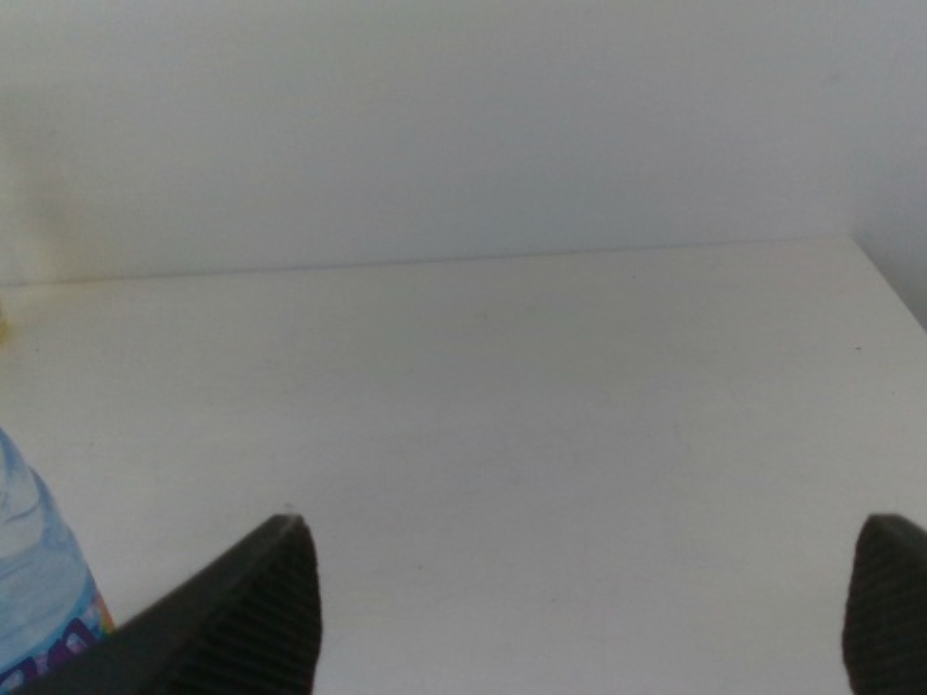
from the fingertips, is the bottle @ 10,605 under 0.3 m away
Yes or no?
Yes
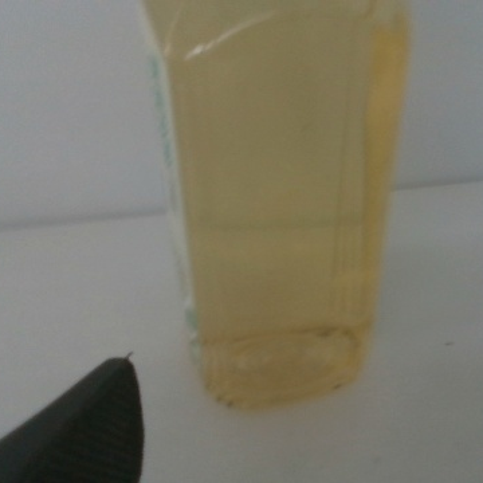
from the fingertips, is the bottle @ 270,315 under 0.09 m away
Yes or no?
No
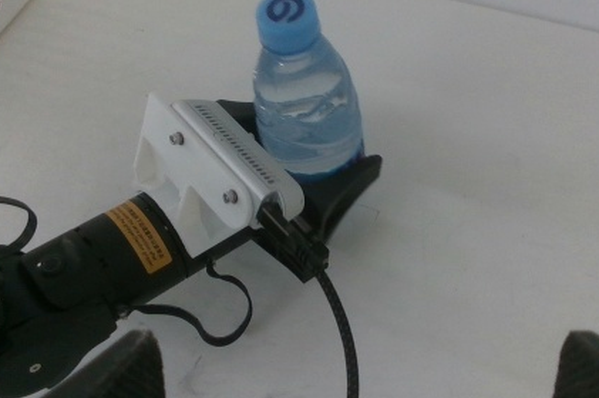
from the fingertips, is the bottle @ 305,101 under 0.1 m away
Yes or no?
No
